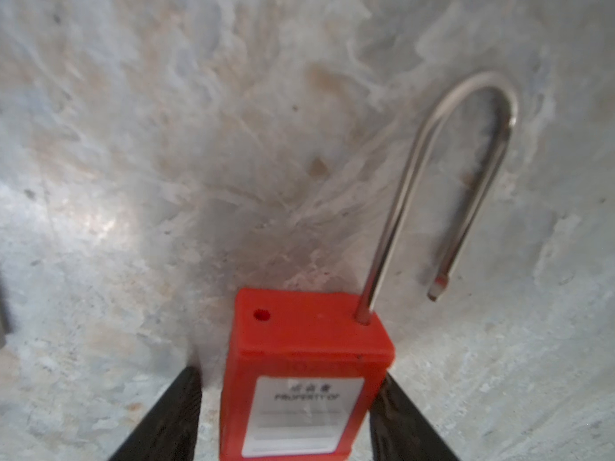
Prompt: What horizontal-and-vertical displacement aligns the gripper with the red padlock at (x=303, y=371) in cm? Reply in plain English.
Response: Go 0.7 cm right and 2.7 cm up.

